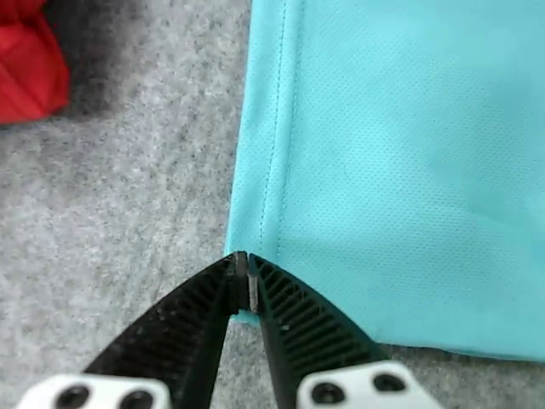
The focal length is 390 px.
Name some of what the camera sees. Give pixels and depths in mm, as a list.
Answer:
- teal shirt [399,171]: 142 mm
- red shirt [30,60]: 116 mm

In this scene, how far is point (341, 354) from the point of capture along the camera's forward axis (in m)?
0.085

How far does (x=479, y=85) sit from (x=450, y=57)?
1.5 centimetres

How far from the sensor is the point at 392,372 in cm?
7.7

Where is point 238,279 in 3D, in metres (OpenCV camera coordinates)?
(-0.007, 0.024, 0.117)

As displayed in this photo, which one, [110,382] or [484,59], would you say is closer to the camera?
[110,382]

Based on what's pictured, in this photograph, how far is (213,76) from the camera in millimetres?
149

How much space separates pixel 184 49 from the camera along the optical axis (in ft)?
0.492

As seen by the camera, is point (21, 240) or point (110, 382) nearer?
point (110, 382)

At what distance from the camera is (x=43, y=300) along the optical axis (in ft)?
0.485

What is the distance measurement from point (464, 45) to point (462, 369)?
11.9 cm

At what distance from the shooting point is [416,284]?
136 mm

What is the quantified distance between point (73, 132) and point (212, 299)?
0.091 m

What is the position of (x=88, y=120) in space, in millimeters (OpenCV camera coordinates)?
(-67, -31, 150)

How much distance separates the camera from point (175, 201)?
147mm

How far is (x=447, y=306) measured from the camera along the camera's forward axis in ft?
0.442

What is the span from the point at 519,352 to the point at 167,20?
0.579 ft
